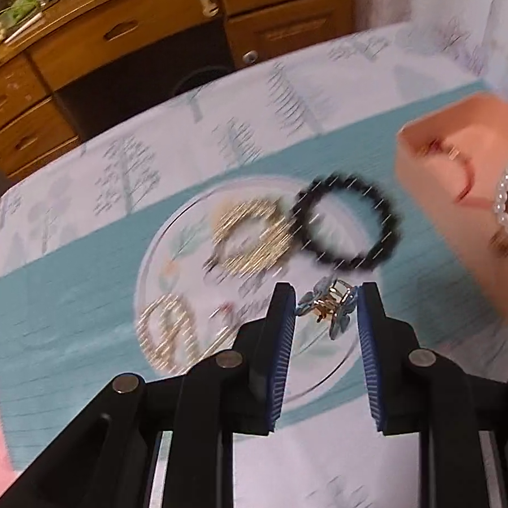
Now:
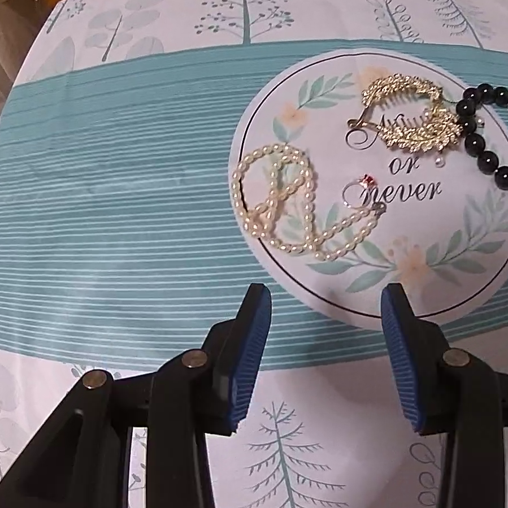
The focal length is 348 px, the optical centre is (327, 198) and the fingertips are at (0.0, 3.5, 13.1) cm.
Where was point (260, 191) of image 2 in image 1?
[159, 334]
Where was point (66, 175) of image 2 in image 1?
[45, 347]
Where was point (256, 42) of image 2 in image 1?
[137, 210]
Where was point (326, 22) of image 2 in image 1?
[184, 170]
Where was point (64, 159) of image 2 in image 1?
[41, 335]
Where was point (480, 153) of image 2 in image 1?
[315, 250]
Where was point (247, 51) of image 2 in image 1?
[133, 220]
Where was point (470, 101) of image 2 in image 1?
[303, 203]
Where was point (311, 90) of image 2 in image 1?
[179, 242]
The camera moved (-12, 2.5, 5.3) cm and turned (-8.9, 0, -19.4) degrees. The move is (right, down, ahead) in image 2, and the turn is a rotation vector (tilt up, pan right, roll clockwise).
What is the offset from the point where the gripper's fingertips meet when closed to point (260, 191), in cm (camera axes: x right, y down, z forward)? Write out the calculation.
Same point in image 1: (159, 334)
Lens distortion: too large to triangulate
Depth by eye ≈ 20.1 cm
Right of the camera = (x - centre x) · depth / focal length = (260 - 327) · 20.1 / 348 = -3.9 cm
Down from the camera = (y - centre y) · depth / focal length = (191 - 198) · 20.1 / 348 = -0.4 cm
From the fingertips = (right, down, depth) - fingertips = (-3.9, -0.4, 20.1) - (0.0, 3.5, 13.1) = (-3.9, -3.9, 7.0) cm
If I closed now, would that point be between the fingertips? no
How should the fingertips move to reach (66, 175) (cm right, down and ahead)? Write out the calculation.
Same point in image 1: (45, 347)
Lens distortion: too large to triangulate
Depth by eye ≈ 19.3 cm
Right of the camera ≈ -18.3 cm
Down from the camera ≈ -1.6 cm
From the fingertips = (right, down, depth) - fingertips = (-18.3, -1.6, 19.3) - (0.0, 3.5, 13.1) = (-18.3, -5.1, 6.2) cm
If I closed now, would that point be between the fingertips? no
